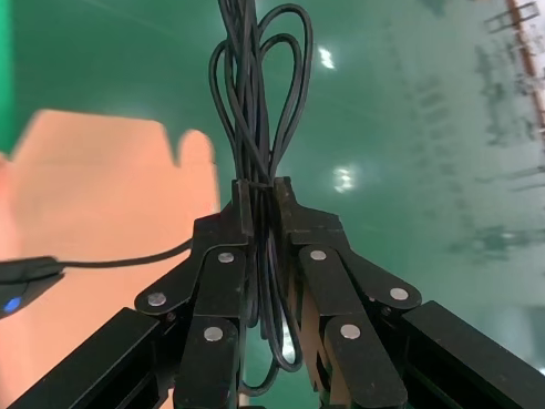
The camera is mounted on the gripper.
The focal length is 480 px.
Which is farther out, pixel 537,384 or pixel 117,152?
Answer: pixel 117,152
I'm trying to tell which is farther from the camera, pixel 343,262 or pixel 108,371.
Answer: pixel 343,262
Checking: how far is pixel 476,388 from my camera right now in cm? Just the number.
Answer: 8.5
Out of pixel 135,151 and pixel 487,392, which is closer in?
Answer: pixel 487,392
